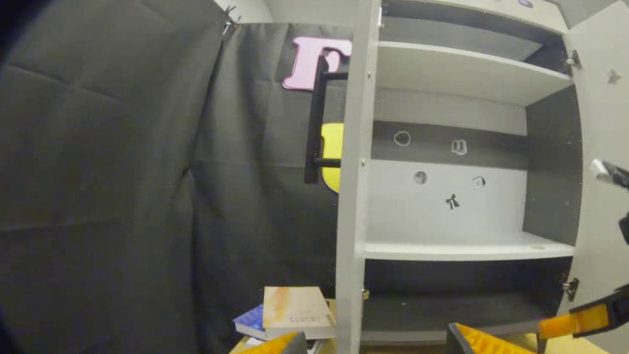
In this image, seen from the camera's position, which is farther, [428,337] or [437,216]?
[437,216]

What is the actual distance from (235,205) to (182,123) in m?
0.447

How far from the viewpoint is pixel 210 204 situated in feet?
3.463

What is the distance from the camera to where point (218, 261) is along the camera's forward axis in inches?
40.49

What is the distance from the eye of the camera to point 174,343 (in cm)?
81.1

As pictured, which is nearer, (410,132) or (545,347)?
(545,347)

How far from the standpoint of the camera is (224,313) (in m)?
1.002

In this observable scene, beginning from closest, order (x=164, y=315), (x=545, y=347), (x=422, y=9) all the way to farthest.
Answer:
1. (x=545, y=347)
2. (x=422, y=9)
3. (x=164, y=315)

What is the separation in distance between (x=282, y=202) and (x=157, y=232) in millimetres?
517

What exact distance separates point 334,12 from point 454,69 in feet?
7.428

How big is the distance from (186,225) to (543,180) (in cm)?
126.3

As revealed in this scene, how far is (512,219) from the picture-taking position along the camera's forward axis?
2.128ft

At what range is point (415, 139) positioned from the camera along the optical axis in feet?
2.417

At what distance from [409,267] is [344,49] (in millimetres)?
1021

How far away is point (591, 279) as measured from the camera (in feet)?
0.990

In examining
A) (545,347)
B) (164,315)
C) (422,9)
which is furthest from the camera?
(164,315)

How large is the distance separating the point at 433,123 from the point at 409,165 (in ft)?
0.523

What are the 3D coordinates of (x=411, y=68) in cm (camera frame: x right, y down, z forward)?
(23.0, -31.7, 60.8)

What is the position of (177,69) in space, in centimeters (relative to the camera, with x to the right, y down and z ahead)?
(-58.4, -49.7, 94.8)

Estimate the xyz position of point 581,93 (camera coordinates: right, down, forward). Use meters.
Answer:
(0.610, -0.251, 0.384)

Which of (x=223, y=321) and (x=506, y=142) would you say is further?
(x=223, y=321)

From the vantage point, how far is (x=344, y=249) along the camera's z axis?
0.737ft

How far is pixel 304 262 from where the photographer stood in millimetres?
1042
